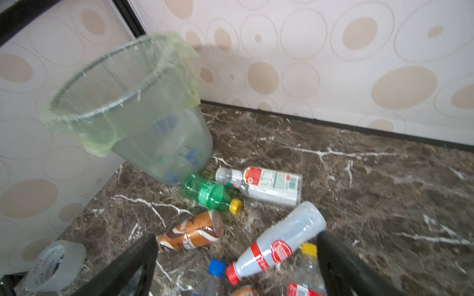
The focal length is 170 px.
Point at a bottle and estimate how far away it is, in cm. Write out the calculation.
Position in the image: (302, 225)
Opposite edges: (229, 280), (319, 211)
Size in the image = √((319 - 229)² + (280 - 211)²) = 113 px
Actual size ≈ 20.3 cm
Distance = focal length × actual size / size in the image = 170 × 20.3 / 113 = 30.5 cm
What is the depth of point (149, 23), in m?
0.562
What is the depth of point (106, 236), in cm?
44.3
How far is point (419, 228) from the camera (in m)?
0.304
